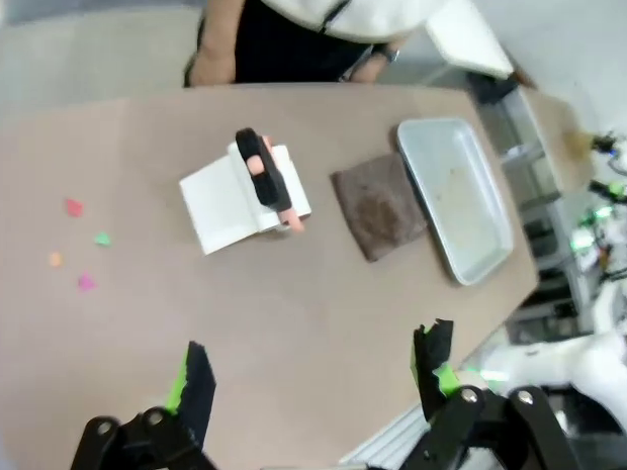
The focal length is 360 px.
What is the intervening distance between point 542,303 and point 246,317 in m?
2.02

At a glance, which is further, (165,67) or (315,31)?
(165,67)

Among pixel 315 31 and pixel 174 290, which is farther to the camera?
pixel 315 31

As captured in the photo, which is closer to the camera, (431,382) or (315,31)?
(431,382)

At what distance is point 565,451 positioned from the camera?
0.06 meters

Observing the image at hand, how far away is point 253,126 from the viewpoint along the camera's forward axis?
543 mm

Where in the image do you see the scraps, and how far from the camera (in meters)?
(102, 239), 0.387 meters

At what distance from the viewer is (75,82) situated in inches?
45.05

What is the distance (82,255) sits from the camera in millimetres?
369

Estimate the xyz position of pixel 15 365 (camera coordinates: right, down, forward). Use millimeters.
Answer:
(-334, 140, 292)

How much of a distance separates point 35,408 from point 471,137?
3.387ft

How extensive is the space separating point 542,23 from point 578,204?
243.2 cm

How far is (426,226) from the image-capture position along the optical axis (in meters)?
0.69

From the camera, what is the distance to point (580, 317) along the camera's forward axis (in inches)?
65.62

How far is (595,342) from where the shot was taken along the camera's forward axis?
68.7 cm

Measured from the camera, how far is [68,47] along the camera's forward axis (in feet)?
3.76

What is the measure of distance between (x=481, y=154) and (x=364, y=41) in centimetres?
45.7

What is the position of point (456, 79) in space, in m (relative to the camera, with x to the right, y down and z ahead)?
(1.395, -1.543, 3.190)
